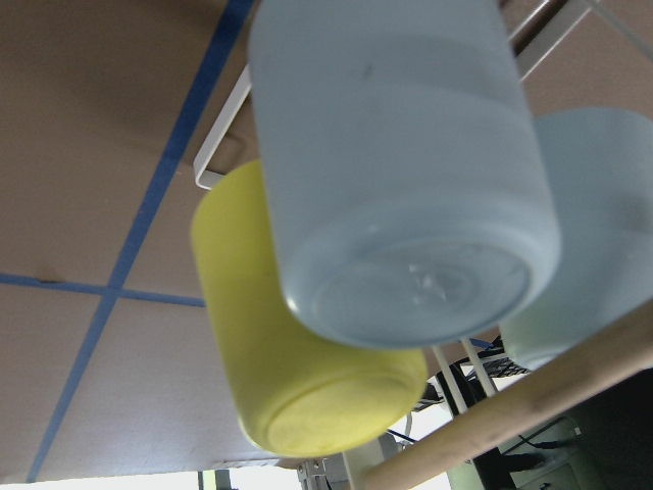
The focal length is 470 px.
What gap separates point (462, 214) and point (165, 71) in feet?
0.592

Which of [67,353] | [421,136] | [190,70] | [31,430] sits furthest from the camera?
[31,430]

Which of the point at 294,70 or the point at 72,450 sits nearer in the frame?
the point at 294,70

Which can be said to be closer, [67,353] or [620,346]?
[620,346]

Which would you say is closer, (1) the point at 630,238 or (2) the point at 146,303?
(1) the point at 630,238

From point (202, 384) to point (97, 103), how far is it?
1.048 feet

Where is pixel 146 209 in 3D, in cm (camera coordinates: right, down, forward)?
(-10.5, -2.0, 27.4)

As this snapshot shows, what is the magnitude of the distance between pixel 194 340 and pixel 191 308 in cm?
4.9

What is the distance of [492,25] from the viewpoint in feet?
0.331

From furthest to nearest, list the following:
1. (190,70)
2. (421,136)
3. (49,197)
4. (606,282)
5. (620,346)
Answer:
(49,197) > (190,70) > (606,282) > (620,346) > (421,136)

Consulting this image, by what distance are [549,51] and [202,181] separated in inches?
7.54

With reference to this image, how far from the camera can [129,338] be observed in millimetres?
372

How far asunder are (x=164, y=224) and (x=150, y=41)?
11.5 cm

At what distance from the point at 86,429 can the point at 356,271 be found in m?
0.500

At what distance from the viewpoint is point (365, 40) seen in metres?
0.091

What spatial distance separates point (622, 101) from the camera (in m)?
0.295

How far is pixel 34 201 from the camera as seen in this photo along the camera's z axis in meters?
0.251

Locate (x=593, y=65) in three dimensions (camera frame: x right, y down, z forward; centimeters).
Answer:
(15.1, -10.1, 26.8)

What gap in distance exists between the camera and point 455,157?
0.080 meters

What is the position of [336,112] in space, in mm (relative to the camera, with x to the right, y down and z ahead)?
(2, -24, 88)

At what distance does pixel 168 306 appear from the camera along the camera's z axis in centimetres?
35.1

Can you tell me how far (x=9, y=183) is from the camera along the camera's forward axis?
239mm

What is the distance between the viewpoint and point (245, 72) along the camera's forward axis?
21.8 centimetres
